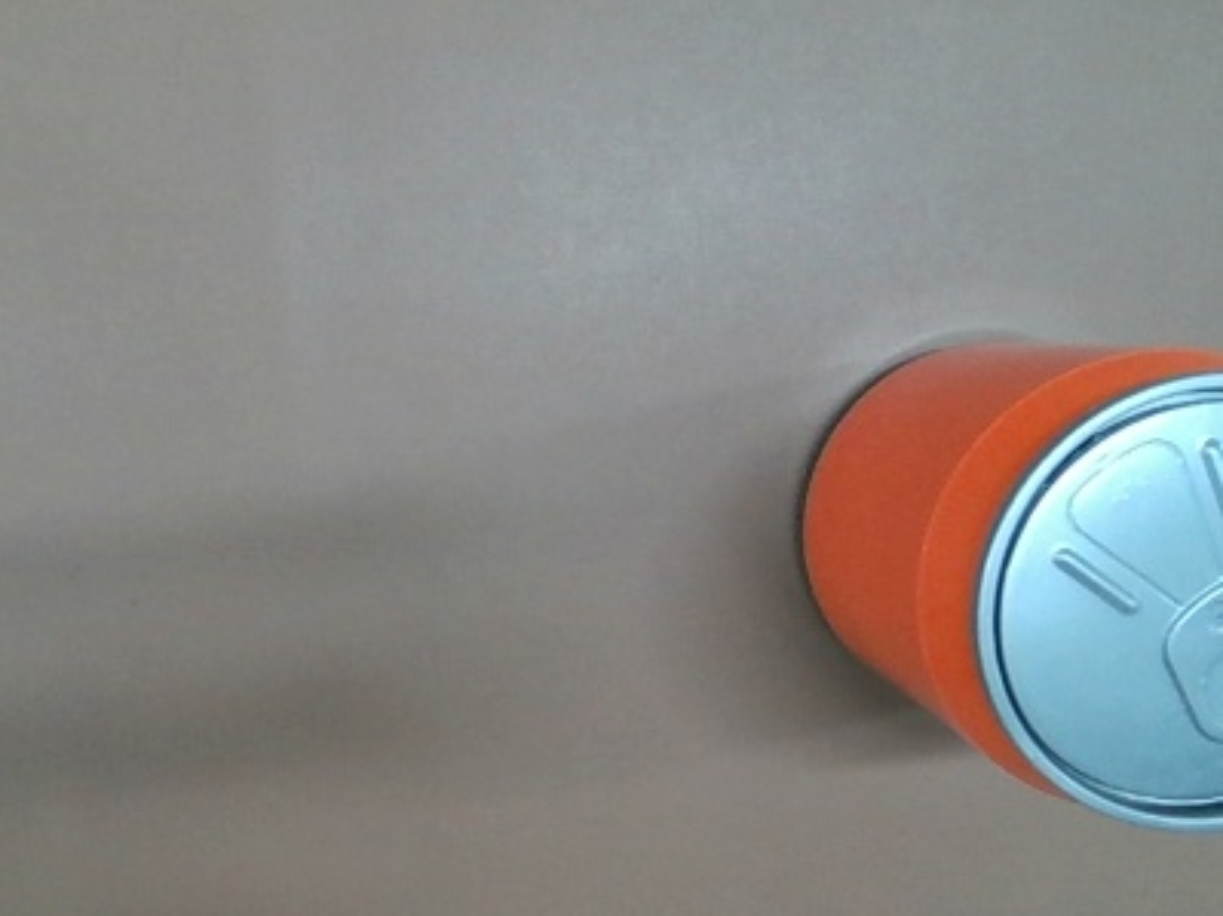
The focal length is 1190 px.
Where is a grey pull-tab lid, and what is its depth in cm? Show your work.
Position in the image: (1203, 611)
Opposite edges: (1204, 378), (1204, 825)
Size in pixels = 825 - 378 = 447 px
Real size ≈ 16.2 cm
Distance = focal length × real size / size in pixels = 1190 × 16.2 / 447 = 43.1 cm
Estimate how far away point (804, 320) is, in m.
0.59
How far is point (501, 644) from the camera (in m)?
0.63
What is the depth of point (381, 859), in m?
0.66
